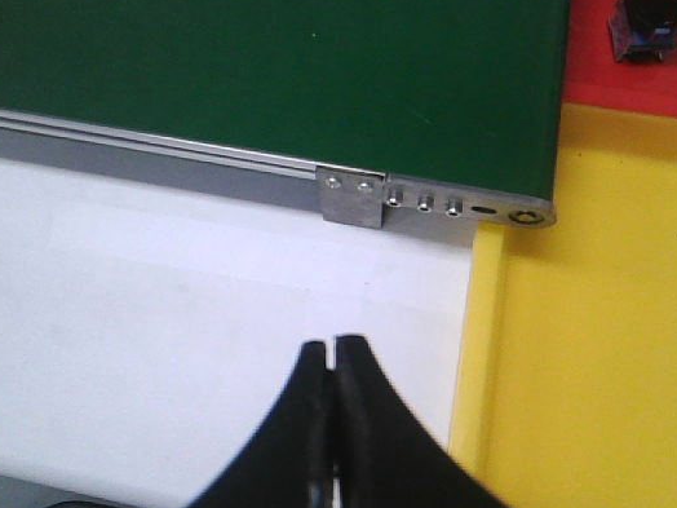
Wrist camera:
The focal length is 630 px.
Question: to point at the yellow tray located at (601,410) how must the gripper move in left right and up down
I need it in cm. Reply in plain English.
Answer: To face the yellow tray head-on, the hand should translate 13.2 cm right and 12.9 cm down.

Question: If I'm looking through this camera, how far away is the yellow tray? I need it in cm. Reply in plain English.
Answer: The z-distance from the camera to the yellow tray is 31.5 cm.

